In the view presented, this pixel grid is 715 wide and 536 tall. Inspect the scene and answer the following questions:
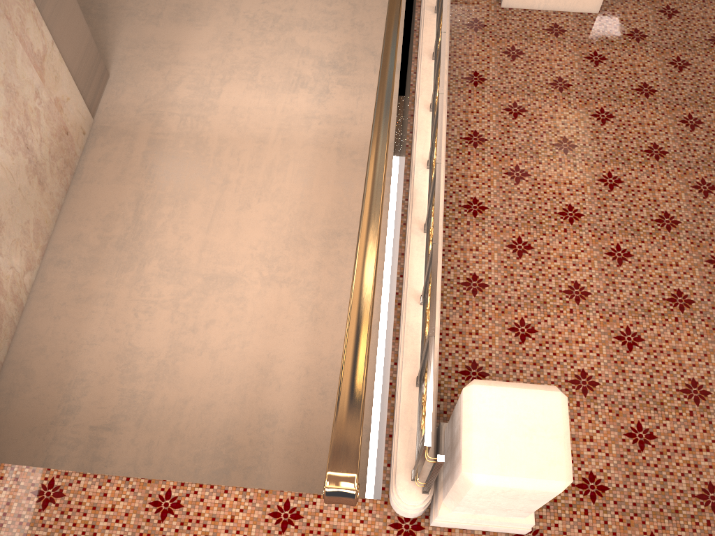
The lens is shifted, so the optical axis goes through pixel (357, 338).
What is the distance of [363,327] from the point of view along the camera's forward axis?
264 centimetres

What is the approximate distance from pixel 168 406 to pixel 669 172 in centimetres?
488

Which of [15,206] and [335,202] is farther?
[335,202]

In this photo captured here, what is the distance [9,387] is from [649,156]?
20.3 feet

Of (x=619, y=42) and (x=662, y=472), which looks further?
(x=619, y=42)

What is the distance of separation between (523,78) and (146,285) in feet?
15.0

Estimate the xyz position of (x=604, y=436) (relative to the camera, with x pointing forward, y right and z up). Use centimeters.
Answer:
(306, 123, -49)

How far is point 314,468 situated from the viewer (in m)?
5.99

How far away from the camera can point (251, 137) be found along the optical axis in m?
7.86

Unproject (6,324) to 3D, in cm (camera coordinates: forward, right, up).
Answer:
(646, -368, 15)

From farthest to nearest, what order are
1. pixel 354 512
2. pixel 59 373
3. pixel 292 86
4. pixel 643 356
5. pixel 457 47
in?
pixel 292 86, pixel 59 373, pixel 457 47, pixel 643 356, pixel 354 512

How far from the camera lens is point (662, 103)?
13.3 ft

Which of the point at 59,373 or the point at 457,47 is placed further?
the point at 59,373

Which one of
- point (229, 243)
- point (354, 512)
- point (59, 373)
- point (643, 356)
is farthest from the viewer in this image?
point (229, 243)

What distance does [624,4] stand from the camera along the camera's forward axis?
449 cm

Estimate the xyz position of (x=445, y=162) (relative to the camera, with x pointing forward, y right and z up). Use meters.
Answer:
(3.83, 0.55, 1.10)

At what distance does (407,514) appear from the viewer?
9.18ft

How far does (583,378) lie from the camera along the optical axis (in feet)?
10.5

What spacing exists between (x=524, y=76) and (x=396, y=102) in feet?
13.9

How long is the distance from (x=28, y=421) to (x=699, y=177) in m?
6.20

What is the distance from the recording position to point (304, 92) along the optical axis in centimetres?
821

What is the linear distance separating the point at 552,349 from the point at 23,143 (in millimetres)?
5974

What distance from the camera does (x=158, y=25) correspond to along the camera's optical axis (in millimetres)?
8775
